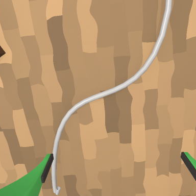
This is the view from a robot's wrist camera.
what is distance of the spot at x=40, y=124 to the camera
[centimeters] roughly 22.7 centimeters
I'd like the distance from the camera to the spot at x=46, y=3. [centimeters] roughly 18.2 centimeters
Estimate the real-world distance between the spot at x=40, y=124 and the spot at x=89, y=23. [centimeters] roughly 13.9 centimeters
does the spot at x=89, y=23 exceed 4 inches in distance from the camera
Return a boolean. true
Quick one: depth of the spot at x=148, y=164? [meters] roughly 0.242 meters
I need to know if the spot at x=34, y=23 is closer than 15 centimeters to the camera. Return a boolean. false
